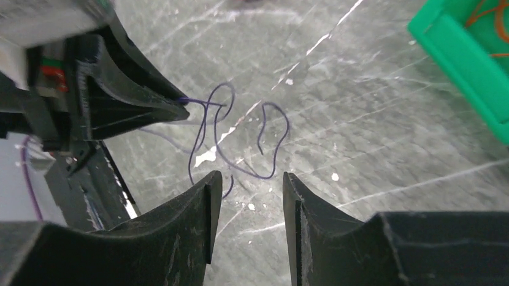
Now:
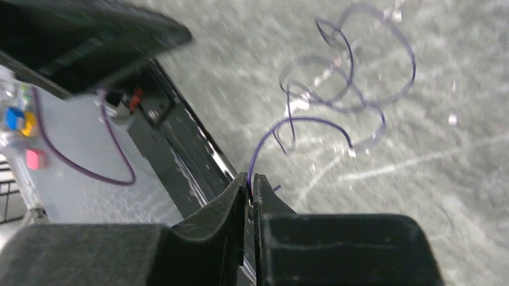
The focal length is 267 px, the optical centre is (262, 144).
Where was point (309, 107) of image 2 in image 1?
[215, 160]
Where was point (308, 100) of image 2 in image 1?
[215, 153]
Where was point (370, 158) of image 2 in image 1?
[267, 212]
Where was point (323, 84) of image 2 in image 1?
[229, 139]
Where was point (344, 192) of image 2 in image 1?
[243, 247]
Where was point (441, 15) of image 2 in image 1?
[323, 84]
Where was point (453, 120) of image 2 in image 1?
[335, 177]
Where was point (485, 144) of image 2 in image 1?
[362, 200]
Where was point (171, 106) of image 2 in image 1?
[91, 153]
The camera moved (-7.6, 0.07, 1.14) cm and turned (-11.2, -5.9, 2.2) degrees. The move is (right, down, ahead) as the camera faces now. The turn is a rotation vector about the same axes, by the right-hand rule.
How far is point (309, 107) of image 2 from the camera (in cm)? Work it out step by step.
Match in image 1: (215, 160)
Lens distortion: small
Corrected for the turn = (215, 160) rotated by (11.2, 5.9, -2.2) degrees = (242, 109)
Disparity in x = 242 - 309 = -67 px
Pixels from centre = 242 - 262 = -20 px
Depth = (focal length × move right - pixels from centre × move ahead) / disparity = (267 × (-7.6) - (-20) × 1.14) / (-67) = (-2029.2 - (-22.8)) / (-67) = -2006.4 / (-67) = 29.9 cm
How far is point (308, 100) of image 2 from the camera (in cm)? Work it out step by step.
Match in image 1: (215, 153)
Lens distortion: small
Corrected for the turn = (215, 153) rotated by (11.2, 5.9, -2.2) degrees = (242, 102)
Disparity in x = 242 - 308 = -66 px
Pixels from centre = 242 - 262 = -20 px
Depth = (focal length × move right - pixels from centre × move ahead) / disparity = (267 × (-7.6) - (-20) × 1.14) / (-66) = (-2029.2 - (-22.8)) / (-66) = -2006.4 / (-66) = 30.4 cm
